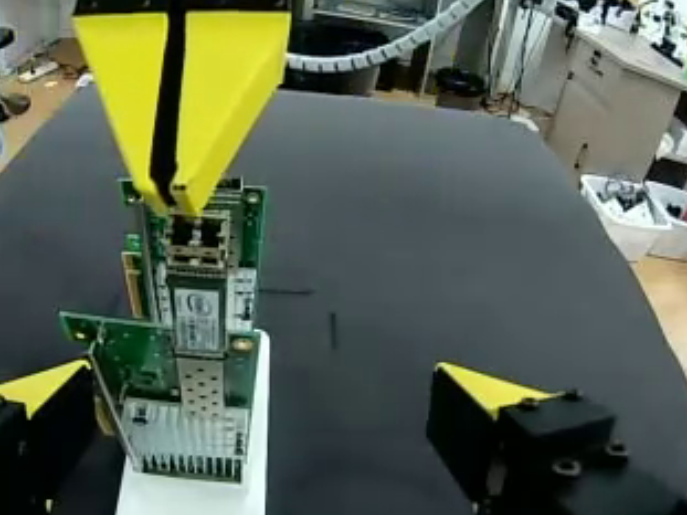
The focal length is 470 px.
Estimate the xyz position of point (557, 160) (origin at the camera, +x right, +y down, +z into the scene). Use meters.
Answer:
(0.315, -0.129, 0.614)

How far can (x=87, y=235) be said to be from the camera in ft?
1.163

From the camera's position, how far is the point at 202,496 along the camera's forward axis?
223mm

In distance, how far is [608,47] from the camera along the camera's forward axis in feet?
5.186

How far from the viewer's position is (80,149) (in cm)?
44.3

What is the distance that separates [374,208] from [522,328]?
18.2 cm

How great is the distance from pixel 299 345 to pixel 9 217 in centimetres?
29.0

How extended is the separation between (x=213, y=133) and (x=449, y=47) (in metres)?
2.943

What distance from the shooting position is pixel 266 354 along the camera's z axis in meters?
0.308

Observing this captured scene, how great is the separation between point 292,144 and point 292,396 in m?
0.316

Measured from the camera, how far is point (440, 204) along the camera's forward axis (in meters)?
0.477

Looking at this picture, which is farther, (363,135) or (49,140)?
(363,135)

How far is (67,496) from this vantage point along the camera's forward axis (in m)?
0.205

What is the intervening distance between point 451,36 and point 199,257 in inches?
114.69

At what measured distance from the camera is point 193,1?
0.088 metres

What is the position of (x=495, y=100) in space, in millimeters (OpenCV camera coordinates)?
(943, -900, 2577)

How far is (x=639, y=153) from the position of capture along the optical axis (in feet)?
5.748

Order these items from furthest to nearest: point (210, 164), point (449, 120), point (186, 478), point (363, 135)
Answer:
point (449, 120) → point (363, 135) → point (186, 478) → point (210, 164)

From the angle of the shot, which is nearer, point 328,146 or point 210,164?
point 210,164

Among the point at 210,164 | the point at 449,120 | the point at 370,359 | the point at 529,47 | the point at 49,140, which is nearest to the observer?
the point at 210,164

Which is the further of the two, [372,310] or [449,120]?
[449,120]

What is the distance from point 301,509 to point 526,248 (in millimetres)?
330

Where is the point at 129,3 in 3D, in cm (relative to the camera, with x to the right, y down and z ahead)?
(-4.8, -5.9, 8.8)
